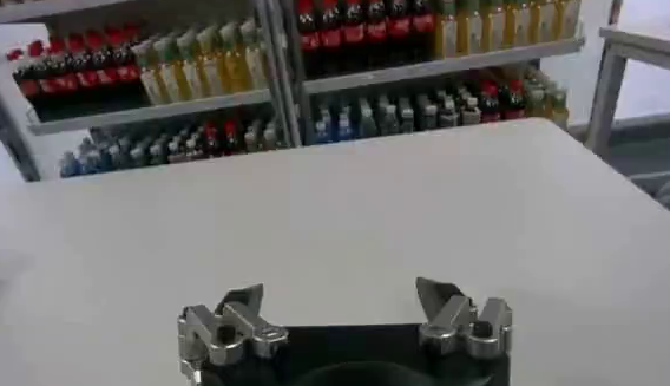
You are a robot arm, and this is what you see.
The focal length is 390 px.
distance the surface at <294, 208> and the surface at <552, 328>
Measure in millimeters. No need to be exact. 299
For this image, determine the depth of the surface at <54, 159>. Measure in millimeters. No need to be exact. 2104
Which of these is closer to the viewer: the surface at <552, 328> or the surface at <177, 204>? surface at <552, 328>
From where this photo was taken, how far away is the surface at <398, 13>? Measure in millimeters. No need to be exact. 1223
